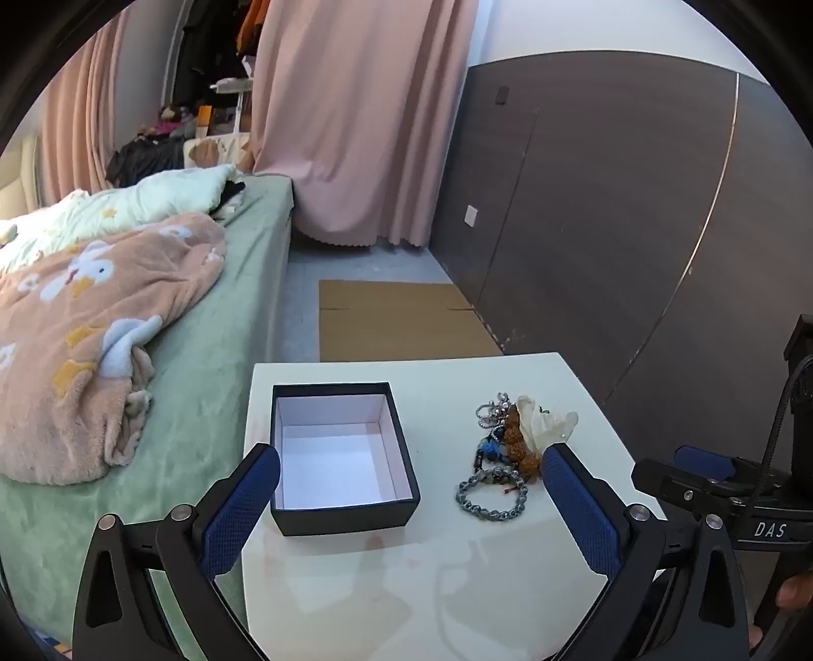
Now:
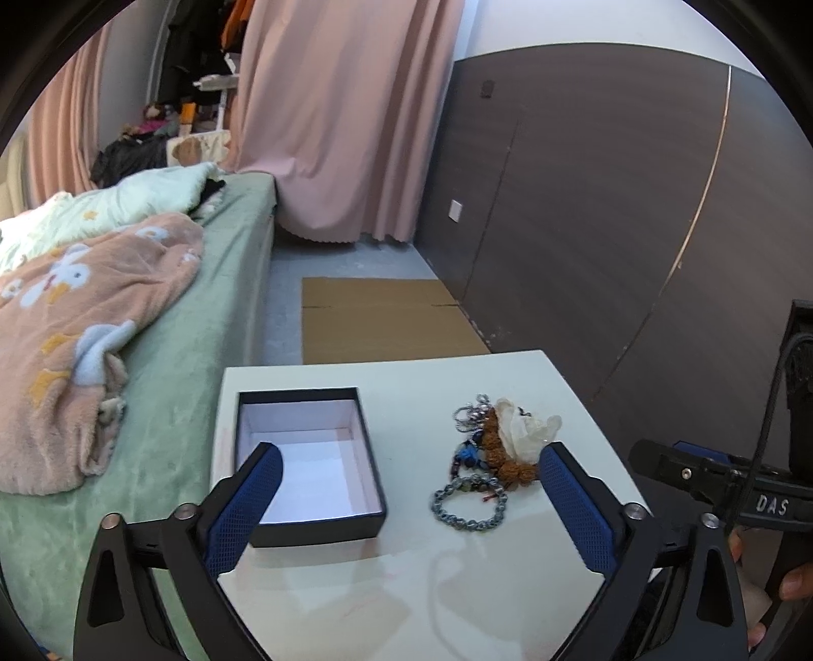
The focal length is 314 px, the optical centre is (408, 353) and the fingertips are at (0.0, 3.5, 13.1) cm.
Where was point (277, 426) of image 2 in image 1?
[307, 419]
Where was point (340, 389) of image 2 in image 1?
[372, 384]
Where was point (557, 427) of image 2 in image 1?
[575, 422]
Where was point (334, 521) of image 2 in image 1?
[367, 507]
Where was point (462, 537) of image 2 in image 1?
[485, 526]
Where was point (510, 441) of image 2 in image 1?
[530, 435]
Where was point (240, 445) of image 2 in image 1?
[274, 436]
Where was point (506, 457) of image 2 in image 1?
[526, 451]
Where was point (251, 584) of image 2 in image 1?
[281, 571]
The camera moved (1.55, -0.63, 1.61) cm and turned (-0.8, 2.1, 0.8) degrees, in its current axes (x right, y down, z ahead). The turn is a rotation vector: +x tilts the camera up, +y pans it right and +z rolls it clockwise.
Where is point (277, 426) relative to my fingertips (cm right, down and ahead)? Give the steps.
Match in image 1: (307, 419)
Lens distortion: too large to triangulate
Depth: about 26.4 cm
Right of the camera: about -12.0 cm
Down from the camera: about 6.6 cm
From the fingertips = (right, down, depth) - fingertips = (-12.0, 6.6, 26.4) - (0.0, 3.5, 13.1) = (-12.0, 3.1, 13.3) cm
Between the fingers? no
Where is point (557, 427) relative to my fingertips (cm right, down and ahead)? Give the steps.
Match in image 1: (575, 422)
Lens distortion: too large to triangulate
Depth: about 27.6 cm
Right of the camera: about 14.6 cm
Down from the camera: about 7.2 cm
From the fingertips = (right, down, depth) - fingertips = (14.6, 7.2, 27.6) - (0.0, 3.5, 13.1) = (14.6, 3.7, 14.5) cm
Between the fingers? no
